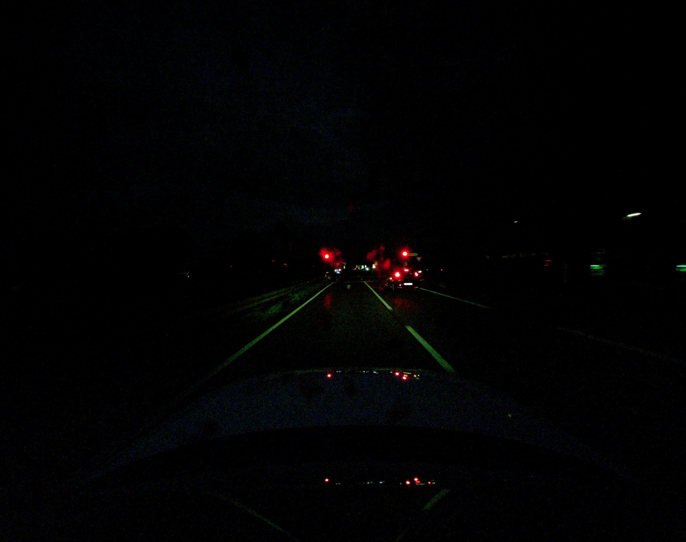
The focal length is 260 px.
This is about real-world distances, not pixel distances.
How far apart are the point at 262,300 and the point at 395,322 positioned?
4.53 metres

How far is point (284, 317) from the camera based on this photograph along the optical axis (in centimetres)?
806

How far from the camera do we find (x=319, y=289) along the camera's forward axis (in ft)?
60.2

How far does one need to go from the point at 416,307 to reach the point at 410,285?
5.76m

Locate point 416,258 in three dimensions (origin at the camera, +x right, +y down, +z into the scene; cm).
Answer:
(934, -146, 3484)

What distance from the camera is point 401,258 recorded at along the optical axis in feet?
114

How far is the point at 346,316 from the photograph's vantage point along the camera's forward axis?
8.09m

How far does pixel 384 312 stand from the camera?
28.9ft

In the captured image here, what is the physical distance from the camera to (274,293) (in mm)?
10401

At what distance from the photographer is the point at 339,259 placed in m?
60.1

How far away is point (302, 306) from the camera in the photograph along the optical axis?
10526 millimetres

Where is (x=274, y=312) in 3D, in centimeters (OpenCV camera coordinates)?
(-239, 139, 837)

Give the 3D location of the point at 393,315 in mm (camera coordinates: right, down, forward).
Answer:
(1476, 1457, 8205)

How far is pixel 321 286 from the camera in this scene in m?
21.2
